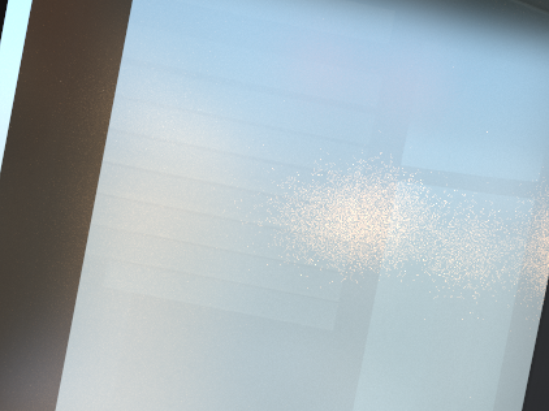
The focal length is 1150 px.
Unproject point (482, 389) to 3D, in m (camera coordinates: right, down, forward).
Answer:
(0.12, 0.11, 0.65)

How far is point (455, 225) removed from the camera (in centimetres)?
68

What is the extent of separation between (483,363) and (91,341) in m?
0.30

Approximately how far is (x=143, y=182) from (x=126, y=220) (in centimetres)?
3

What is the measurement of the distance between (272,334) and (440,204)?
14cm

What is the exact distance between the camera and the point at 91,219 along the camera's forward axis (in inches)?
32.7

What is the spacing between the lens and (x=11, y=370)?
85cm

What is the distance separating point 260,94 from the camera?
772mm

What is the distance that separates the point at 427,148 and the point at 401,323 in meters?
0.11

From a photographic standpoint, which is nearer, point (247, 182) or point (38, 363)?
point (247, 182)

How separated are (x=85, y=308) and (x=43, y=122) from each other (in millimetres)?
144

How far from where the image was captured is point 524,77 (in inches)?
26.2

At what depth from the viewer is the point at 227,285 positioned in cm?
77

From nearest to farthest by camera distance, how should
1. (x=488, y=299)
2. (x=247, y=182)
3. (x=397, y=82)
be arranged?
(x=488, y=299)
(x=397, y=82)
(x=247, y=182)

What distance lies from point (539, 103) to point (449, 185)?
7 centimetres

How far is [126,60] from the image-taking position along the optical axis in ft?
2.73

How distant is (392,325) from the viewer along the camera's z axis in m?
0.69

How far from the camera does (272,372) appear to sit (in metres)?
0.74

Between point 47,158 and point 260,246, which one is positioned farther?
point 47,158

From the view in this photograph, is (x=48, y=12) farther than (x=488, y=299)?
Yes

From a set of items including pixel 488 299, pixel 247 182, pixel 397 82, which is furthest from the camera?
pixel 247 182

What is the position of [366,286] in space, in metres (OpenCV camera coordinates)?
(0.06, 0.05, 0.71)

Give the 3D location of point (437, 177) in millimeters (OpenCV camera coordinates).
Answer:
(98, -16, 691)
